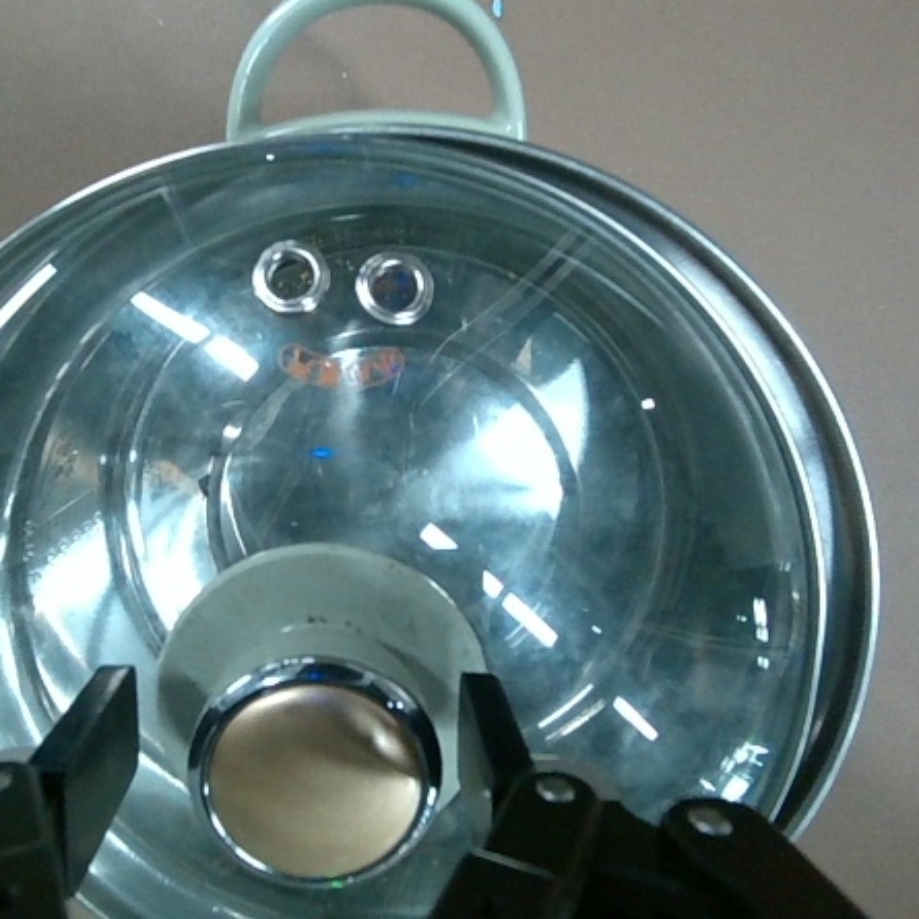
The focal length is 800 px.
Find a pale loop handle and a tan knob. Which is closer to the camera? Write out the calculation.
Pale loop handle: pixel (370, 32), depth ≈ 29.9 cm
Tan knob: pixel (310, 771), depth ≈ 13.7 cm
Depths: 13.7 < 29.9
Closer to the camera: tan knob
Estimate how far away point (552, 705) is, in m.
0.278
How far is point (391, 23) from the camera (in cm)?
29.8
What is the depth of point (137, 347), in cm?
21.5
